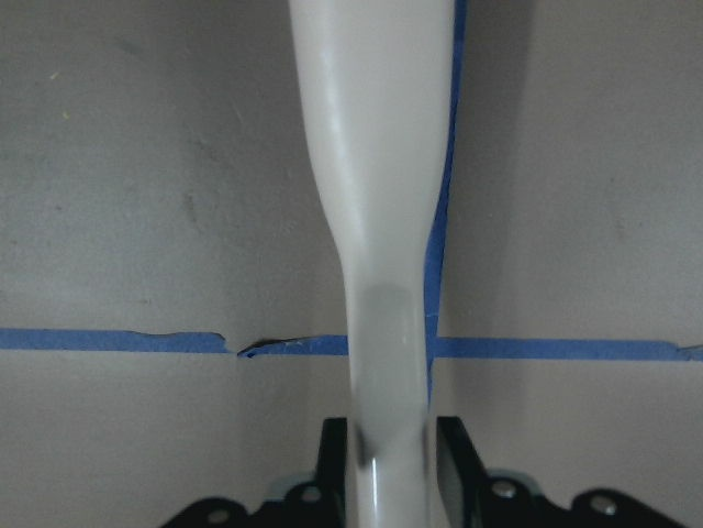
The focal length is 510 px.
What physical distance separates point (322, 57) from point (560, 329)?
0.152 m

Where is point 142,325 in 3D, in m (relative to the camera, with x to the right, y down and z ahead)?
(-0.088, 0.025, 0.212)

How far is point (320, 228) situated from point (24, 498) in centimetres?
20.4

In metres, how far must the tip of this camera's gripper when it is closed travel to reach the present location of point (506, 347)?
0.080

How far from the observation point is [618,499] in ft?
0.344

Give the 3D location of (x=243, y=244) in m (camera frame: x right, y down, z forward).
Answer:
(-0.043, -0.008, 0.199)

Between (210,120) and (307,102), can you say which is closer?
(307,102)

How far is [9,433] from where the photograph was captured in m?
0.234

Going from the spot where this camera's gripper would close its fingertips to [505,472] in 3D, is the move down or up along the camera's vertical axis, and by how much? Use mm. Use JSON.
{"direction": "down", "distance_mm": 40}

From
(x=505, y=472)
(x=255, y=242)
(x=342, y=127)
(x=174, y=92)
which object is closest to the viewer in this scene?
(x=342, y=127)

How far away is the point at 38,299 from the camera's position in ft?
0.681

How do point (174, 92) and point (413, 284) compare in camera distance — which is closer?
point (413, 284)

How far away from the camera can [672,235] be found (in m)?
0.198

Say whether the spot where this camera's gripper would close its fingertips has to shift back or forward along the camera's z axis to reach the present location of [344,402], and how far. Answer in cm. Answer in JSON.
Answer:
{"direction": "forward", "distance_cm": 6.7}

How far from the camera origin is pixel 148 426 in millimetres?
232

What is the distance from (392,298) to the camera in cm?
13.7

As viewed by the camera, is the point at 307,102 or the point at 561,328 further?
the point at 561,328

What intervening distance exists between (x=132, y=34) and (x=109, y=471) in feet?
0.637

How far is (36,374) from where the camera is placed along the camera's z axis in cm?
22.1

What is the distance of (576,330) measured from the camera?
21.3cm

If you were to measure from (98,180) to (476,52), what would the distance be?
14.3 cm

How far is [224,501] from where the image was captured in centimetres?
10.7

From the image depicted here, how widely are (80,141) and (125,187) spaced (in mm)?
22

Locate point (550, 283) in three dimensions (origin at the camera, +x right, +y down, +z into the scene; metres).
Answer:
(0.080, 0.007, 0.205)

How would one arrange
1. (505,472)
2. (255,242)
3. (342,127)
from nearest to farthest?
(342,127) < (255,242) < (505,472)

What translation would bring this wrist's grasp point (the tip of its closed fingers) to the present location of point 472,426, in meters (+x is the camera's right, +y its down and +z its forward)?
(0.042, 0.015, 0.072)
